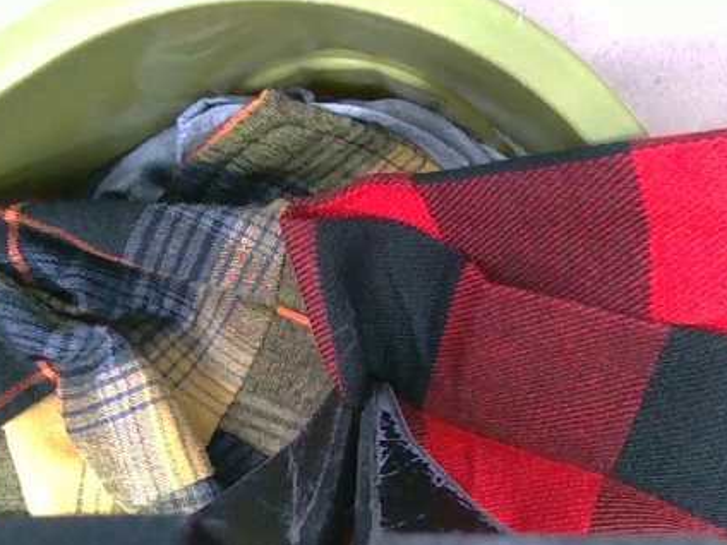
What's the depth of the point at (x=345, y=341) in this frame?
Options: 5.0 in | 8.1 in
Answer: 5.0 in
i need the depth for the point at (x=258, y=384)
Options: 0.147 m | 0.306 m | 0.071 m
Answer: 0.147 m
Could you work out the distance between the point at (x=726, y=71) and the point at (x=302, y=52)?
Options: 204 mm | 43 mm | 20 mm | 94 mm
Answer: 204 mm
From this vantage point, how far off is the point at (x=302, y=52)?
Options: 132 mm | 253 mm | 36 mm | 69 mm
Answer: 132 mm
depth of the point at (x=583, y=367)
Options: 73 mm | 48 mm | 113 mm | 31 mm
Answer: 113 mm
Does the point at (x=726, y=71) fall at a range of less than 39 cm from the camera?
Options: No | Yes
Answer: Yes
